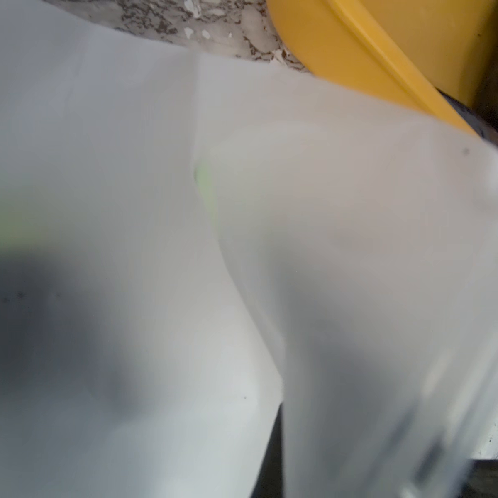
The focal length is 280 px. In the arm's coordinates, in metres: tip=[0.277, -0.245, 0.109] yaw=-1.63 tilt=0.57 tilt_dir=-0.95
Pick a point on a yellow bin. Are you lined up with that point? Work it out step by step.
Yellow bin: at (393, 49)
Going straight down, the gripper lands at: (225, 321)
Offset right in the image ≈ 0.060 m
Offset up in the image ≈ 0.131 m
Image right, in the arm's axes = (cos(yaw), sin(yaw)) = (cos(-1.63), sin(-1.63)) = (-0.059, -0.998)
Image up, in the arm's axes = (-sin(yaw), cos(yaw)) = (0.998, -0.059)
Move = offset right · image right + offset up · image up = 0.060 · (-0.059, -0.998) + 0.131 · (0.998, -0.059) = (0.127, -0.068) m
Goal = tip + move = (0.277, -0.245) + (0.127, -0.068) = (0.404, -0.313) m
Length of the move = √(0.127² + (-0.068)²) = 0.144 m
Lined up (within 0.02 m)? 0.144 ≥ 0.02, so no
